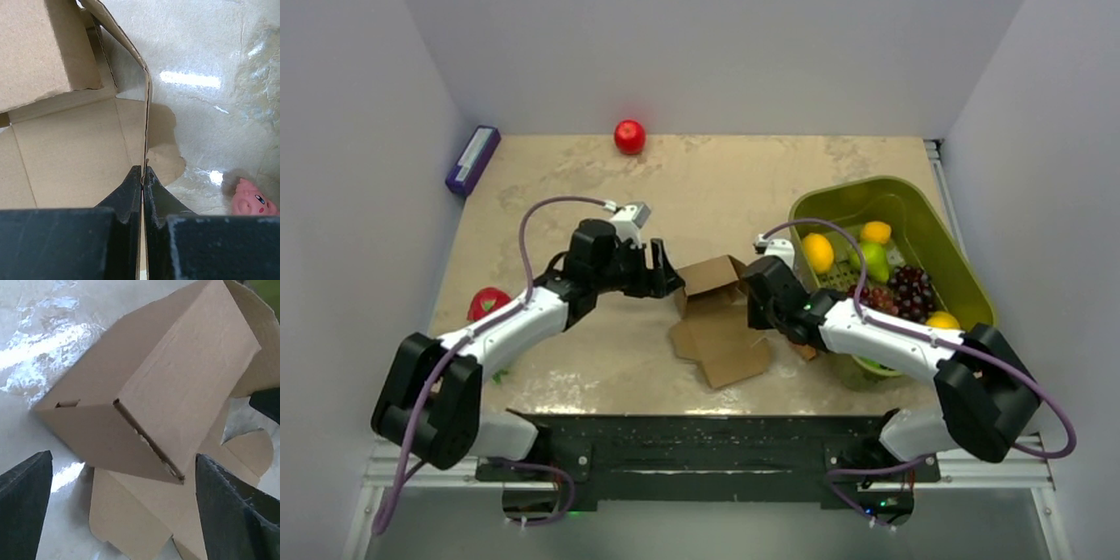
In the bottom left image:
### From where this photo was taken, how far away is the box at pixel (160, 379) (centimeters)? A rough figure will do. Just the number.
17

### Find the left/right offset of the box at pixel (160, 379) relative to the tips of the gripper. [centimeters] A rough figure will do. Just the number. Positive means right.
+2

